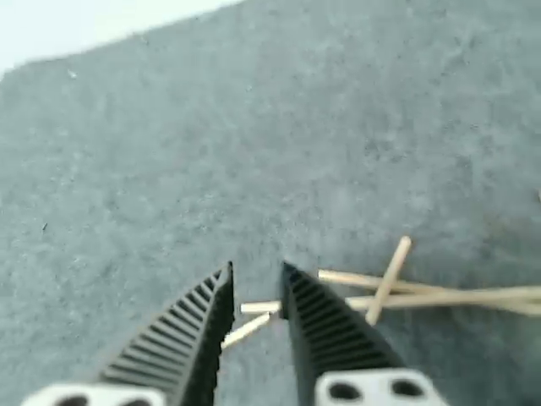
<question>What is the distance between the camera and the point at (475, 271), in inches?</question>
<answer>8.1 inches</answer>
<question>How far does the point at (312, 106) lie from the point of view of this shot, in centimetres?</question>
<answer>27.0 centimetres</answer>
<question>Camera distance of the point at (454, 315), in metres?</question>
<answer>0.195 metres</answer>
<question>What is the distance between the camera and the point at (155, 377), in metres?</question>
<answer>0.079 metres</answer>
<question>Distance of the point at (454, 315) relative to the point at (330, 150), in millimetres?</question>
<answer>120 millimetres</answer>
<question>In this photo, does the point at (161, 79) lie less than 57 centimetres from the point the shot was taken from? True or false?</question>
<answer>true</answer>
